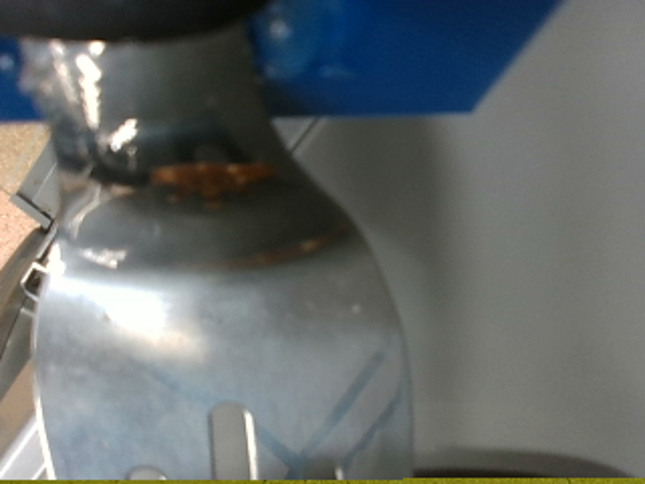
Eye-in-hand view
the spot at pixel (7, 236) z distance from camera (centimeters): 39
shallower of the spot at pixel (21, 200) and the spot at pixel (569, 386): spot at pixel (569, 386)
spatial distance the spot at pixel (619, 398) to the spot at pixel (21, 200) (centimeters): 27
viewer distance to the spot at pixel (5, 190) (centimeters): 37
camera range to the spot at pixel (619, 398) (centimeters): 13
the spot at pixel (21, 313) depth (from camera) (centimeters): 24
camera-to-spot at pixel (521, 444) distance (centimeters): 14
